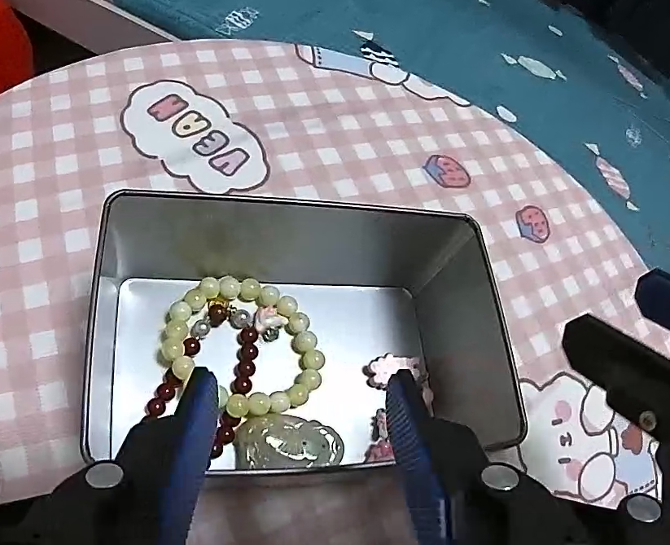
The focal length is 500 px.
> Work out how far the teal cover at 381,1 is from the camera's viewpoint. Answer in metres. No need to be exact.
0.93 metres.
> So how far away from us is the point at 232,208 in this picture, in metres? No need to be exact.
0.17 metres.
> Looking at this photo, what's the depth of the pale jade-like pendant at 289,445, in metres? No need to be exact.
0.20 metres.
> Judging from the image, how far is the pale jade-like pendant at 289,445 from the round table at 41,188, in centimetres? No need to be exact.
17 centimetres.
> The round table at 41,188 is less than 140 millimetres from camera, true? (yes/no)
No.
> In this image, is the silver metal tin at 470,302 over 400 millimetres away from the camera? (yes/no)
No.
